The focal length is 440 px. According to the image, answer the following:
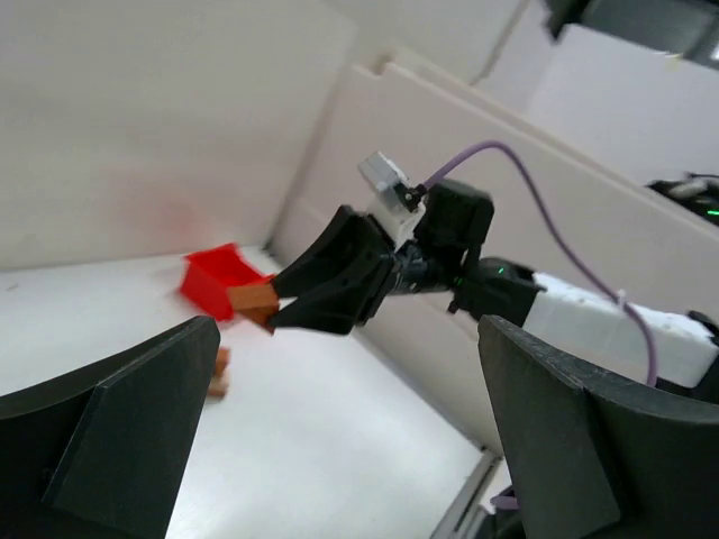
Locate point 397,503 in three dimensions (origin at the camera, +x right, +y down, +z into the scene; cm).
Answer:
(5.1, 33.8, 64.8)

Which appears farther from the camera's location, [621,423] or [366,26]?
[366,26]

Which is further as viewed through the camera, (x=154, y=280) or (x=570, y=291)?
(x=154, y=280)

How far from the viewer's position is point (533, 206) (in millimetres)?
793

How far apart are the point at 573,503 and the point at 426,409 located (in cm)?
81.8

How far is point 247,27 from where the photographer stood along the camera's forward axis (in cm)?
70.8

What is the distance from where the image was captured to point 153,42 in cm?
61.2

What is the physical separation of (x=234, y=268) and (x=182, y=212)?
14.7cm

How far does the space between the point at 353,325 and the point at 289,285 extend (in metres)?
0.07

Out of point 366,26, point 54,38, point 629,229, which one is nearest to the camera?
point 54,38

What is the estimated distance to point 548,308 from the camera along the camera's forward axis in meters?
0.42

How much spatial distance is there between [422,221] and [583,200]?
440 millimetres

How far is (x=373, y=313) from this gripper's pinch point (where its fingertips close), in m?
0.27

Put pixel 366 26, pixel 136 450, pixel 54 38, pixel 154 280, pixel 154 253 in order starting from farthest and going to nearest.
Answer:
pixel 366 26 > pixel 154 253 > pixel 154 280 > pixel 54 38 > pixel 136 450

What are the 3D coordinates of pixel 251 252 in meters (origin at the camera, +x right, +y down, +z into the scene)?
(-0.265, -0.057, 1.042)

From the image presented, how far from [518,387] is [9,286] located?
73.9 centimetres

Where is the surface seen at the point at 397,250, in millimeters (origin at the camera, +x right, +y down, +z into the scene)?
(31, -23, 397)

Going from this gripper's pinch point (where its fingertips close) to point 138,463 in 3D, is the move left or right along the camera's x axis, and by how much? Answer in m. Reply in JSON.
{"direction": "left", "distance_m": 0.045}

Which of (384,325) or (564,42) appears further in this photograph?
(564,42)

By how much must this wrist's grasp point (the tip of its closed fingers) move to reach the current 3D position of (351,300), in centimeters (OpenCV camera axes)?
(-0.5, 0.6, 24.5)

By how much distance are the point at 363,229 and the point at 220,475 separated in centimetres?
37.3

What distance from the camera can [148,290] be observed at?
0.75m

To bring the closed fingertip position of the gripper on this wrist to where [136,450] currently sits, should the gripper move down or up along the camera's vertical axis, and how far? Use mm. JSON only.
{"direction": "down", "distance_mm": 23}

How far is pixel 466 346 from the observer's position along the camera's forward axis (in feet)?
2.97

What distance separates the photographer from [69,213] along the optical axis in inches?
26.68

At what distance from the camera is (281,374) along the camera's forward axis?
0.75m

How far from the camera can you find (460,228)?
0.42 m
